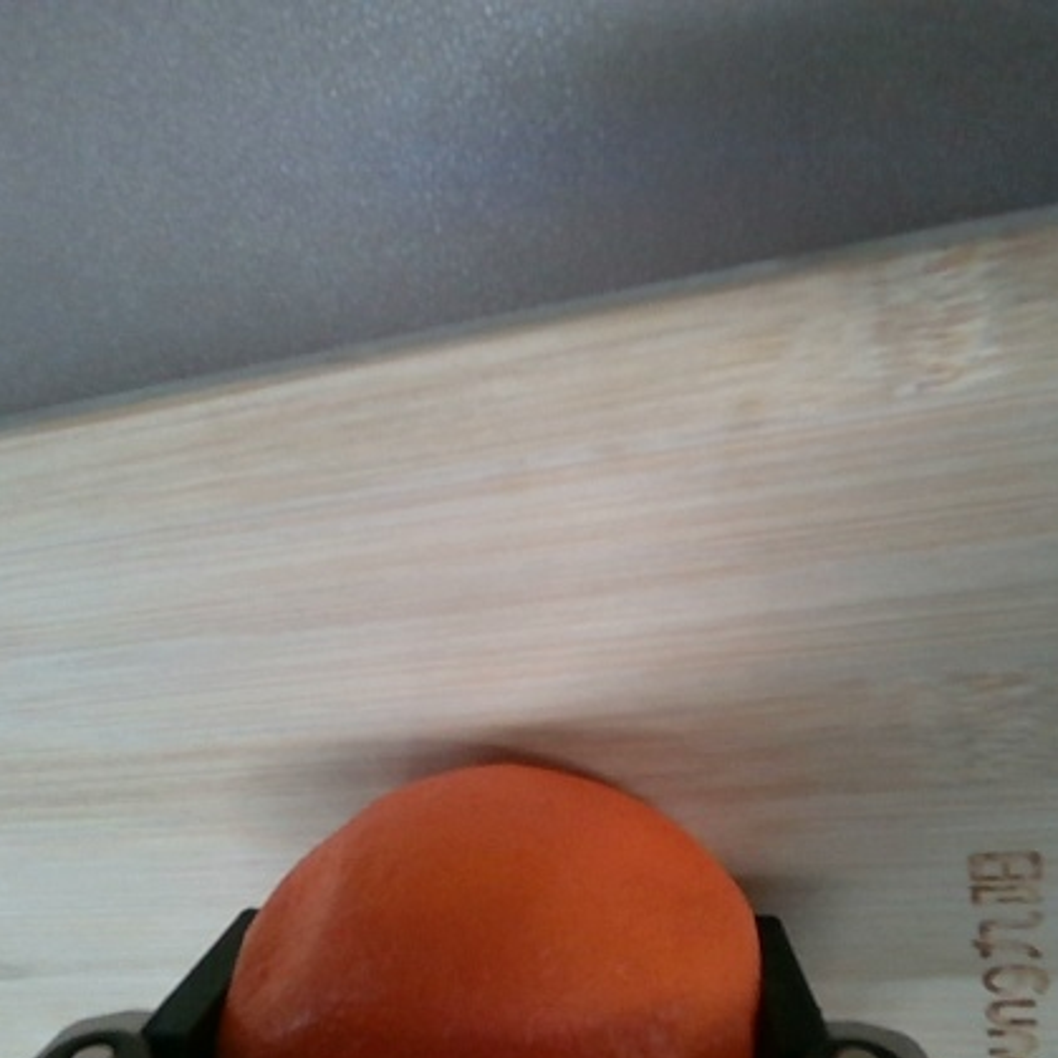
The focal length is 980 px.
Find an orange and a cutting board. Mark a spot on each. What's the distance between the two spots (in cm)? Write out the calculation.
Orange: pixel (493, 998), depth ≈ 10.9 cm
Cutting board: pixel (834, 554), depth ≈ 12.6 cm
Offset in the image plane ≈ 6.6 cm
Depth offset = 12.6 - 10.9 = 1.7 cm
Total distance = √(offset in the image plane² + depth offset²) = √(6.6² + 1.7²) = 6.8 cm
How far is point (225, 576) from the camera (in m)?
0.147
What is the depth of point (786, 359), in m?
0.117
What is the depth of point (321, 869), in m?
0.129
